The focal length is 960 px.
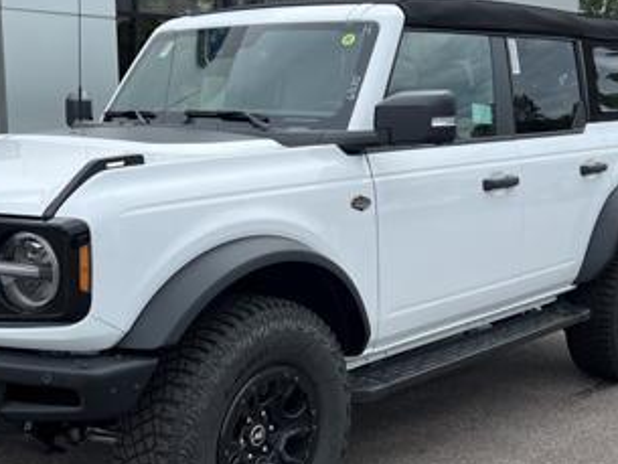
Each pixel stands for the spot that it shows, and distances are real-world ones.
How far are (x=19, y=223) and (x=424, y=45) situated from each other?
2.04 meters

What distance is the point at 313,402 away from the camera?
3337 millimetres

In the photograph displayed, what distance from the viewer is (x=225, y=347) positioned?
2986 mm

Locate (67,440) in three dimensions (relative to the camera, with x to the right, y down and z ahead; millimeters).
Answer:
(-747, 647, 2947)

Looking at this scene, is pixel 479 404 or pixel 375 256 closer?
pixel 375 256

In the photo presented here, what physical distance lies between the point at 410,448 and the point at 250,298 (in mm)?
1521

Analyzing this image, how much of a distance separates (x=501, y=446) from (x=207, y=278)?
2.07 meters

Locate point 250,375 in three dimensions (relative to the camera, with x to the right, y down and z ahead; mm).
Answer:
(-189, 460, 3070)

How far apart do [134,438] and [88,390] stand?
12.8 inches

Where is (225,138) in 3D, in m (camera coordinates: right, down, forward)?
(-0.30, -0.34, 3.51)

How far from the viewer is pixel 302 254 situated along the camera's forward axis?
3.22 metres

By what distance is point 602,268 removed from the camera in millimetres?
4953

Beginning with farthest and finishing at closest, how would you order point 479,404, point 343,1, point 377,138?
1. point 479,404
2. point 343,1
3. point 377,138

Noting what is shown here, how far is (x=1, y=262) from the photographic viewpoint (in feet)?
9.01

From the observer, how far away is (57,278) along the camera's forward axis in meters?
2.67

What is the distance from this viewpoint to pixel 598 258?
491cm

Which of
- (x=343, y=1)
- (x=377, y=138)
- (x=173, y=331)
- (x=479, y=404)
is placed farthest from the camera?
(x=479, y=404)

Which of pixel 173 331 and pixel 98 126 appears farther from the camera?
pixel 98 126

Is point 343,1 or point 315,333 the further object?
point 343,1

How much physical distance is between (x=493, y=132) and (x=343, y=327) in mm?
1310

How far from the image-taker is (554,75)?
4878mm

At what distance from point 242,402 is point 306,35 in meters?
1.69

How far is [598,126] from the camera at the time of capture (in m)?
5.13
